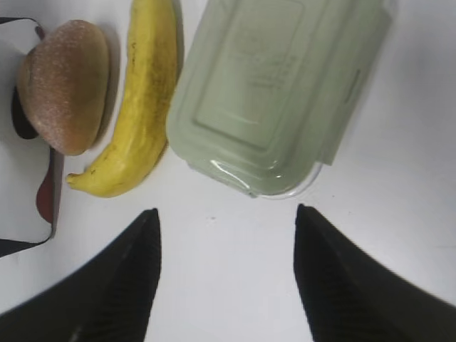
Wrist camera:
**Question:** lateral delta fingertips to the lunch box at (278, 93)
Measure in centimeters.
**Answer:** 3.0 centimeters to the right

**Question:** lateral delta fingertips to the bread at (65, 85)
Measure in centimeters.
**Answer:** 12.1 centimeters to the left

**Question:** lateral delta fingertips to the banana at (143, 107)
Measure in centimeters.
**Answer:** 5.8 centimeters to the left

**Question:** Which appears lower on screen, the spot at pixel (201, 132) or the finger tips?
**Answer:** the finger tips

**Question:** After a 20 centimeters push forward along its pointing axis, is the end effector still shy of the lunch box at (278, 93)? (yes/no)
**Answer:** no

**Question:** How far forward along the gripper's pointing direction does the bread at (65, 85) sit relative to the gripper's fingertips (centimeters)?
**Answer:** about 17.5 centimeters

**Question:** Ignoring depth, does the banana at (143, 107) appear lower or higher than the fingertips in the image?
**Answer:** higher

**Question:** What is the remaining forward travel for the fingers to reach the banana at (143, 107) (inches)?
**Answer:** about 6.0 inches

